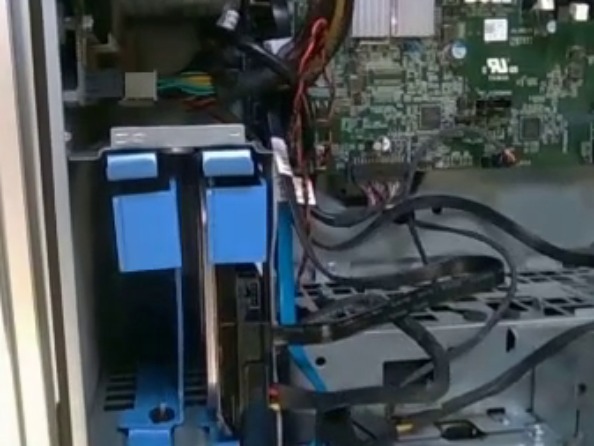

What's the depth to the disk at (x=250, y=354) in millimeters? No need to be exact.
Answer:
249
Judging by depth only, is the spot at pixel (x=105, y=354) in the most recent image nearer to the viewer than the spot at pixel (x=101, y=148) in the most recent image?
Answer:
No.
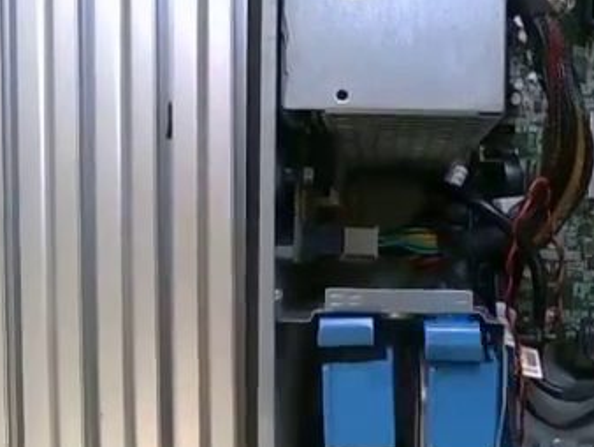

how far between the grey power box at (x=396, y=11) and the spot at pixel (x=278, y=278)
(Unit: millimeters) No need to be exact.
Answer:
85
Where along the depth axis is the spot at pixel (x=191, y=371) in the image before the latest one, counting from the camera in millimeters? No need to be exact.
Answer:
281
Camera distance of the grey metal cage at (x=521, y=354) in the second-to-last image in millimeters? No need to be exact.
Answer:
335
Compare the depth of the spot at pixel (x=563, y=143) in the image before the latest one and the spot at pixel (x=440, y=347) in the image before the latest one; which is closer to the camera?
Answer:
spot at pixel (x=440, y=347) in the image before the latest one
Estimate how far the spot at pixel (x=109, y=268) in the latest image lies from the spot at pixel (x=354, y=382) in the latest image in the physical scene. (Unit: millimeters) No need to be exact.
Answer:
198
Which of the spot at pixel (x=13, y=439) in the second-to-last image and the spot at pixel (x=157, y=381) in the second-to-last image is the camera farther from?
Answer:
spot at pixel (x=13, y=439) in the second-to-last image
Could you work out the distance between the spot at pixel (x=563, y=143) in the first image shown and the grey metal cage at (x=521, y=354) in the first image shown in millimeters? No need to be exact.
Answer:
143
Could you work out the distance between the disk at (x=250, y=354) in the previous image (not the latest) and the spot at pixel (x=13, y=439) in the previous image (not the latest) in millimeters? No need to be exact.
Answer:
204
